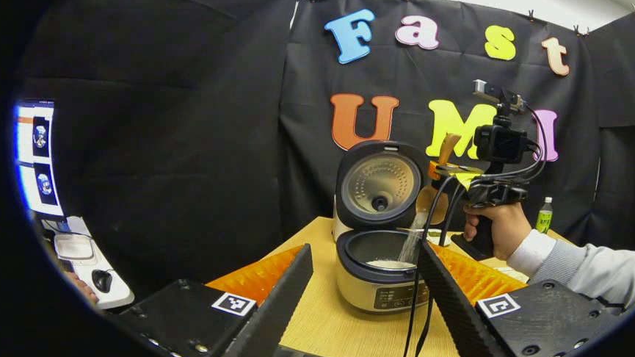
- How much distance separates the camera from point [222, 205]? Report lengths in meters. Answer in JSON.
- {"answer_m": 0.901}
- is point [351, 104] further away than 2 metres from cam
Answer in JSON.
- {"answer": false}
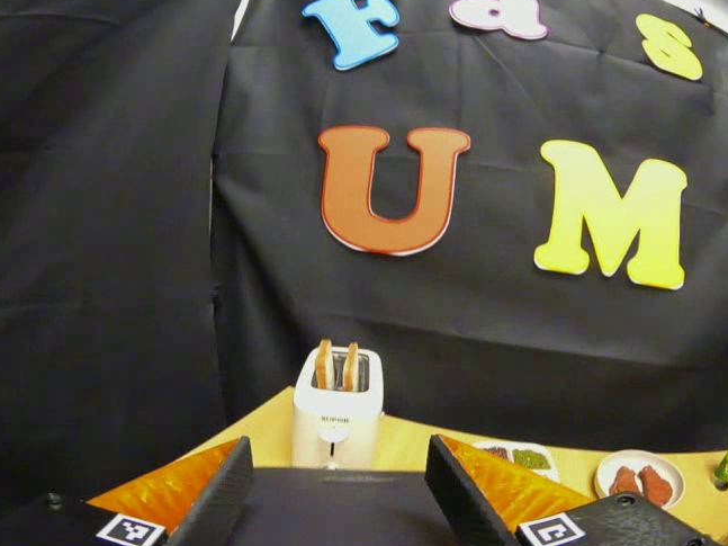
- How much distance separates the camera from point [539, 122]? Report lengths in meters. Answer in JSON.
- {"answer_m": 0.591}
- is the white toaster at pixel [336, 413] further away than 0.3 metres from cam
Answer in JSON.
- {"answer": true}
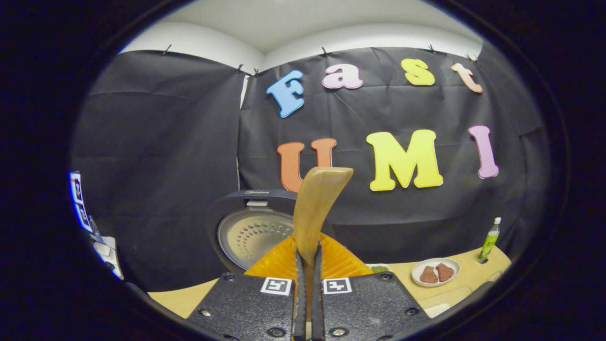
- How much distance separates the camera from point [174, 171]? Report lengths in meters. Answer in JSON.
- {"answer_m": 0.708}
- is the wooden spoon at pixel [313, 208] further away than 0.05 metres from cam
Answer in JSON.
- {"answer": true}
